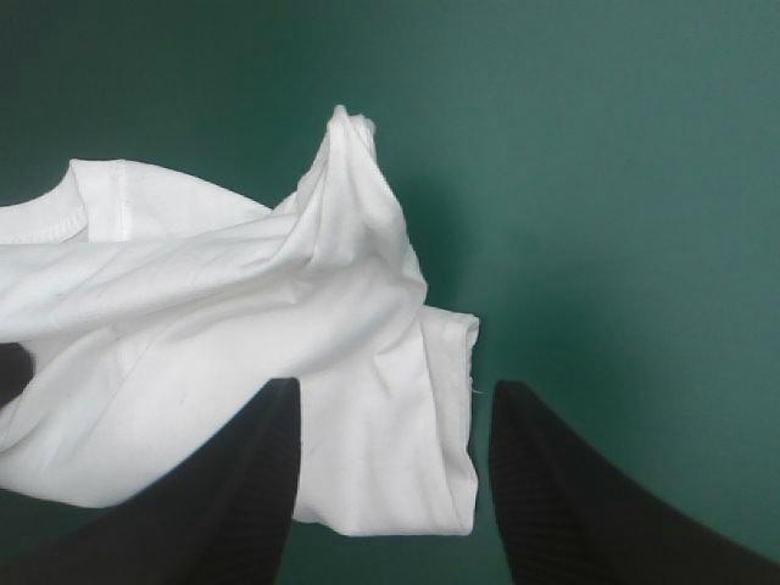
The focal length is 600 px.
Query: Estimate the straight-line distance from the gripper tips to the sleeve hem seen at (463,367).
Result: roughly 0.123 m
Query: Let me know the depth of the teal-green cover seen at (609,183).
Result: roughly 0.237 m
Query: Determine if the teal-green cover seen at (609,183) is positioned left of the end effector. True or false?
Result: false
Query: Gripper vs the teal-green cover seen at (609,183) in the camera picture: move up or move down to point straight at it?
Result: up
